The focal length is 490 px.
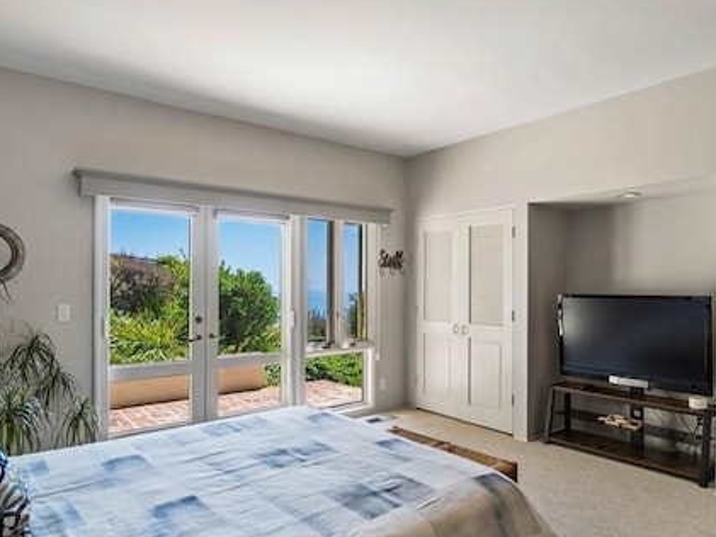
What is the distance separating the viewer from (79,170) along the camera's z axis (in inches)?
131

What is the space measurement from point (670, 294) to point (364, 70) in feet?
9.30

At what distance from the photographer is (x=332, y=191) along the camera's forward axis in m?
4.73

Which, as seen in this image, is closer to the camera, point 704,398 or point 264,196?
point 704,398

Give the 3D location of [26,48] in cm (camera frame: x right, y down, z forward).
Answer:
(-193, -127, 292)

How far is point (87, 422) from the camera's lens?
316cm

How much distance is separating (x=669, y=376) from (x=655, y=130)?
1.73 metres

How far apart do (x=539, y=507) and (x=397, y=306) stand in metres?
2.65

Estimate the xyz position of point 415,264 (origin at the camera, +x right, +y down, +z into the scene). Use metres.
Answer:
(0.60, -0.03, 5.25)

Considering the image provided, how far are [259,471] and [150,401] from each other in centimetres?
219

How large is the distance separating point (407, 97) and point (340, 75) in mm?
605

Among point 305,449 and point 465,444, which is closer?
point 305,449

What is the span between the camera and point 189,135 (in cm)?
387

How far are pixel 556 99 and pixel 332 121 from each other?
1.73 metres

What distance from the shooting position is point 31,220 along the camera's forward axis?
3215 mm

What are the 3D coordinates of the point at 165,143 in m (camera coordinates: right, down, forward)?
(-1.45, -0.93, 3.75)

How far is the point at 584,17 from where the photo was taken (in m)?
2.65

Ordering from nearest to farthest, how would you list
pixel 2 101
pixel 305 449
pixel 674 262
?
pixel 305 449
pixel 2 101
pixel 674 262

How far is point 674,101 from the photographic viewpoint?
3.44 meters

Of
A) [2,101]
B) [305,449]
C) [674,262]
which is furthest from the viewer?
[674,262]

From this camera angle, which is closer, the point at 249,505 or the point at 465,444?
the point at 249,505

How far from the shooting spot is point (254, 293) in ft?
14.0

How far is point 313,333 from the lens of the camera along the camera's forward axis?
4.64 meters
